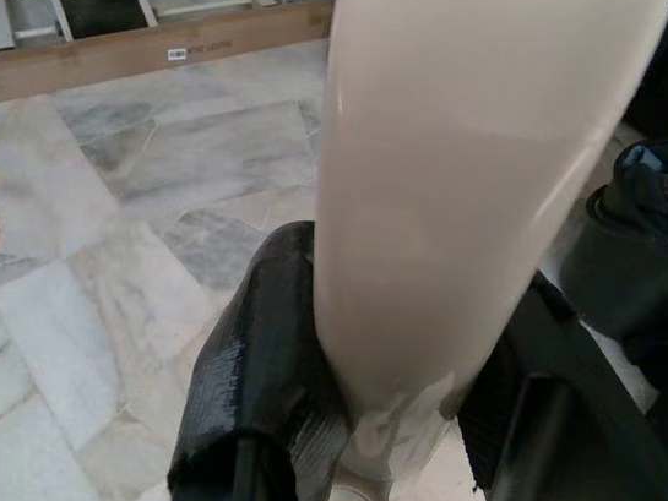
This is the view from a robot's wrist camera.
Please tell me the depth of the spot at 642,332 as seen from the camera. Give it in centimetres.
Roughly 89.2 centimetres from the viewpoint.
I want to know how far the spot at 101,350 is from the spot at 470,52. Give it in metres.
About 0.887 metres.
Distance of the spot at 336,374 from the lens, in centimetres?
Approximately 6.4 centimetres.
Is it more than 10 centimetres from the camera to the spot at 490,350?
no
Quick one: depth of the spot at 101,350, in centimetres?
The camera is 82.3 centimetres from the spot at 101,350.
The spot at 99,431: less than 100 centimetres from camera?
yes
